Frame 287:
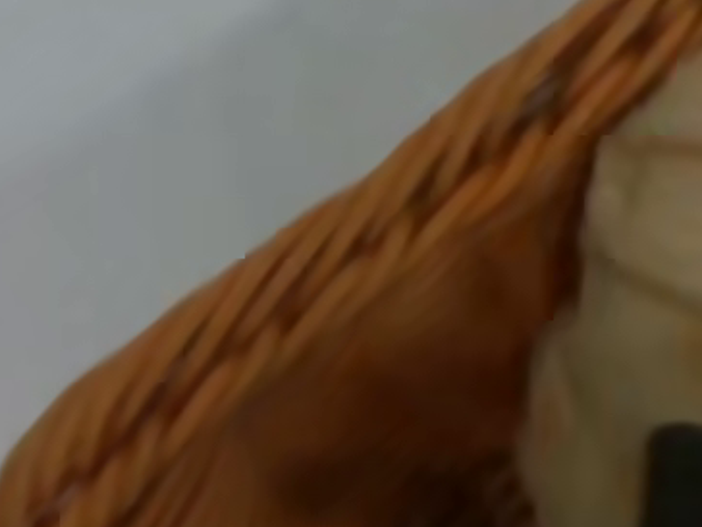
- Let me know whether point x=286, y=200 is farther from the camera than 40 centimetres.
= no
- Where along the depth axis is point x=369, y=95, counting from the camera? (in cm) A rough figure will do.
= 26
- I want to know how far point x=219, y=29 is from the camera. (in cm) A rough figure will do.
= 26
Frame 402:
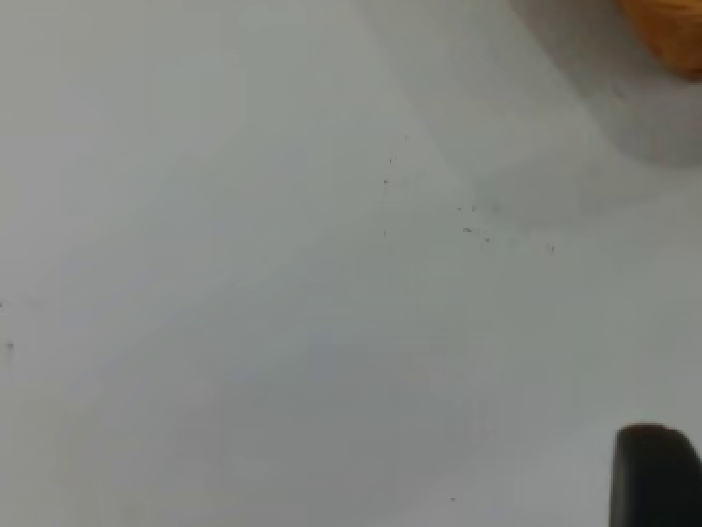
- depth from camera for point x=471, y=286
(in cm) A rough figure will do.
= 47
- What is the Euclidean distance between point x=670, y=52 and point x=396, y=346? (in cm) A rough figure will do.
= 16
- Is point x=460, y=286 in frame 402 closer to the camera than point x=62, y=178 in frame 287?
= no
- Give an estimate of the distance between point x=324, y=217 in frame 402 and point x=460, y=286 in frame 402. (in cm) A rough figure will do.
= 7
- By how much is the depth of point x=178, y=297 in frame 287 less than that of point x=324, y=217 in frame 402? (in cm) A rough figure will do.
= 24
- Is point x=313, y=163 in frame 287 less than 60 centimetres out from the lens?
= yes
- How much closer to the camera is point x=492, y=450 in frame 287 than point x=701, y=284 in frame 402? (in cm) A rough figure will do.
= 22
